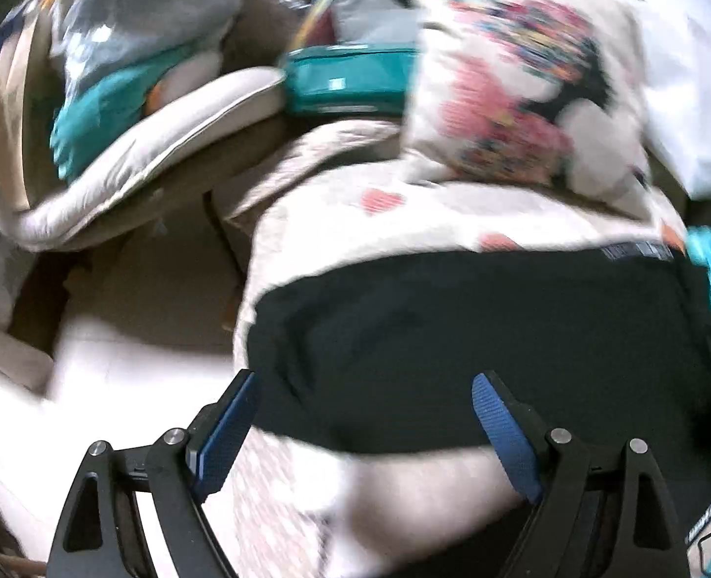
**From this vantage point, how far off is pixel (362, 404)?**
The camera is 7.2 in from pixel (362, 404).

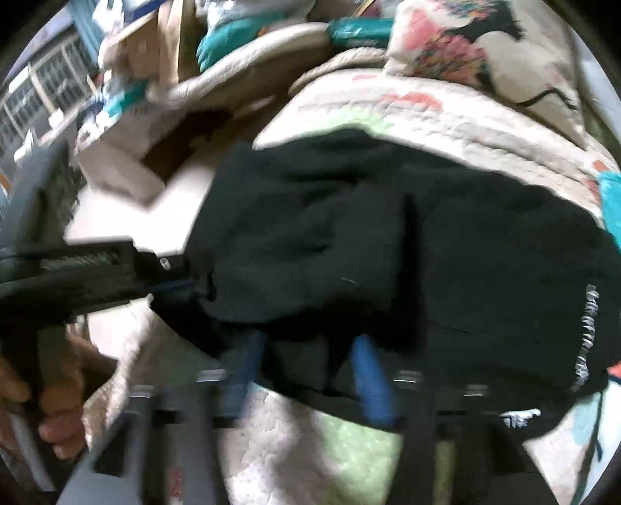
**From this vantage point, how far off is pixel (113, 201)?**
The camera is 43.2 in from pixel (113, 201).

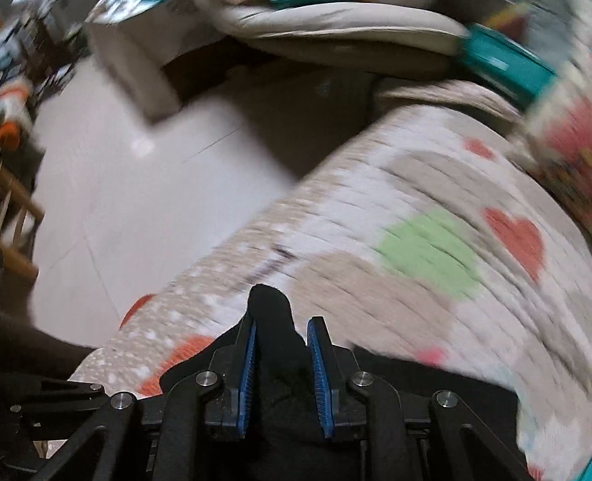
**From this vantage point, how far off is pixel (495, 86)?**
The camera is 11.5 in from pixel (495, 86).

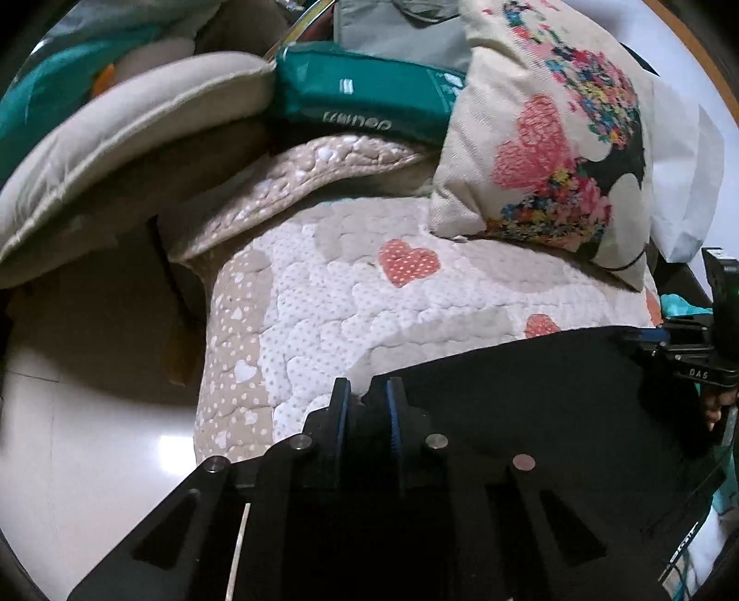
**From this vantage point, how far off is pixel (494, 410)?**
The camera is 5.3 in from pixel (494, 410).

